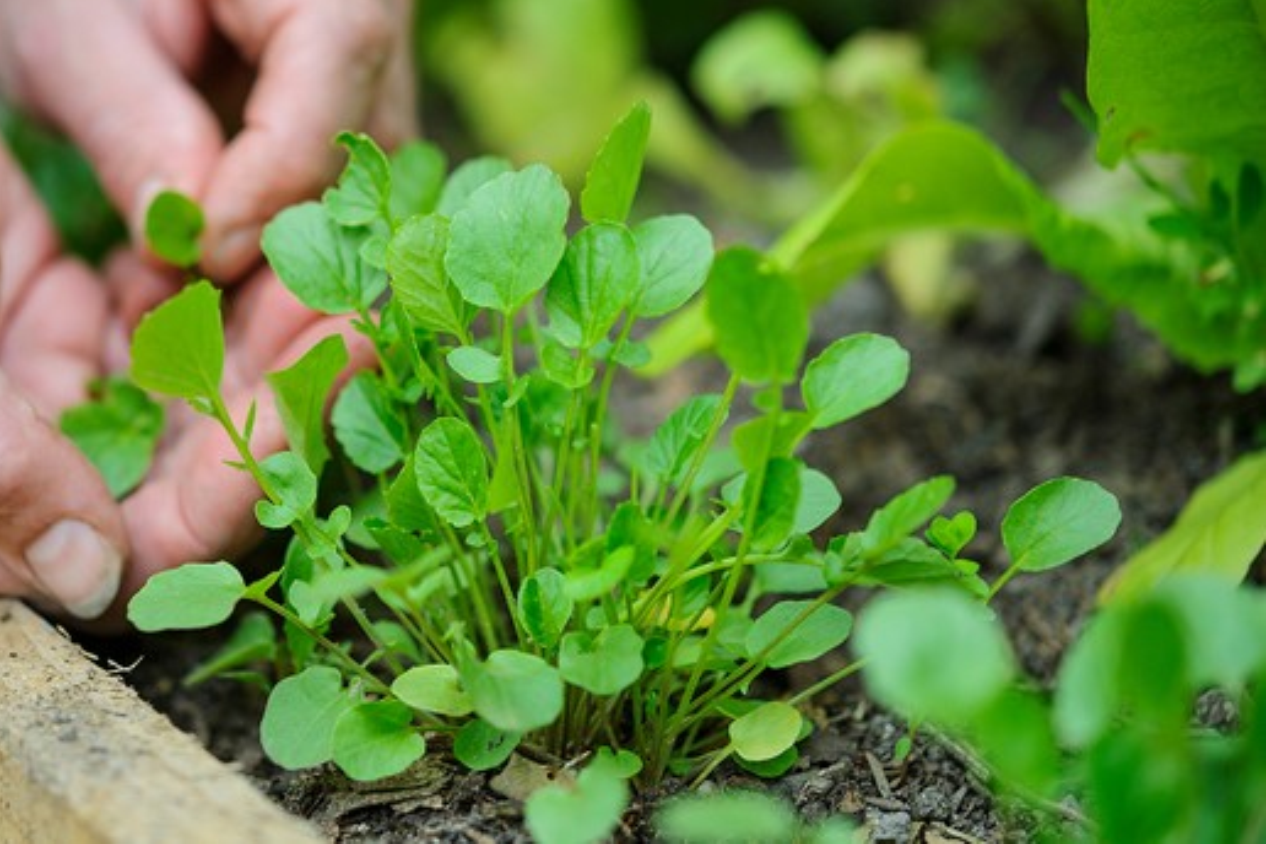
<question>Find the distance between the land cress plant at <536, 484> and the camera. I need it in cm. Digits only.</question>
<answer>50.8</answer>
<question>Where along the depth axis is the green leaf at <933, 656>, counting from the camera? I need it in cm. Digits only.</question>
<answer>38.1</answer>
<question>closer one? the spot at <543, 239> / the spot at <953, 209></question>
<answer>spot at <543, 239></answer>
